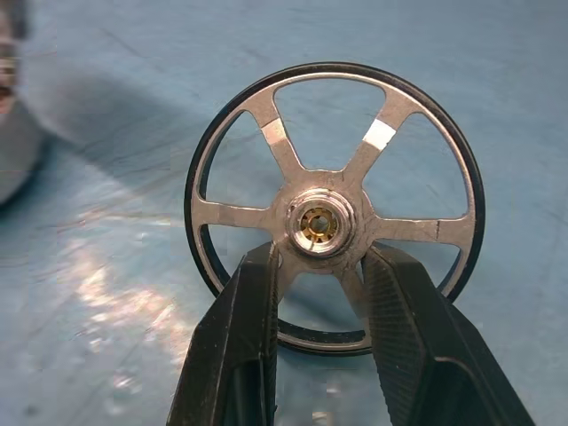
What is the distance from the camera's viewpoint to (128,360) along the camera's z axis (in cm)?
13.4

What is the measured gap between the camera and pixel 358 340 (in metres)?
0.10

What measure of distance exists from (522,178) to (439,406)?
6.25 inches

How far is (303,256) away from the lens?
0.313ft

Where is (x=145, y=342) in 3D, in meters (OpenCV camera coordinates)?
(-0.053, 0.051, 0.138)

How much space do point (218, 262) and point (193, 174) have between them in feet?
0.10

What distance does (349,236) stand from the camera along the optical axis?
9.4cm

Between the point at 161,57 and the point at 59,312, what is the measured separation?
0.18m

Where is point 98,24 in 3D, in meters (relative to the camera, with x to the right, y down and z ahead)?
(-0.143, -0.149, 0.273)

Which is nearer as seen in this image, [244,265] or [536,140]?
[244,265]

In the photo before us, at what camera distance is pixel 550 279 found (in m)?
0.15

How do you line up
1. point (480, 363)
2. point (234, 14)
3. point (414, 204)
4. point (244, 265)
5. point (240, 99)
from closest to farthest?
point (480, 363), point (244, 265), point (240, 99), point (414, 204), point (234, 14)

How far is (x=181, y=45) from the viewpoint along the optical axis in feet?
0.83

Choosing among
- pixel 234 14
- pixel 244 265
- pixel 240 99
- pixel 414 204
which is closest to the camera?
pixel 244 265

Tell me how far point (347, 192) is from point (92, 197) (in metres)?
0.14

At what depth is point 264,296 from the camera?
7.2 centimetres

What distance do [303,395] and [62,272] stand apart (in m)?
0.12

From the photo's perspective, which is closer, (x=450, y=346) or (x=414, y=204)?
(x=450, y=346)

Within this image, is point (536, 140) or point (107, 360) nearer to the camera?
point (107, 360)

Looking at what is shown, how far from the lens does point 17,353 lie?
137mm

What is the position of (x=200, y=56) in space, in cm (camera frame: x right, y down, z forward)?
(-5.6, -11.0, 24.5)

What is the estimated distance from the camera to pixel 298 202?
96 mm

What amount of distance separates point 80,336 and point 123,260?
0.116 feet
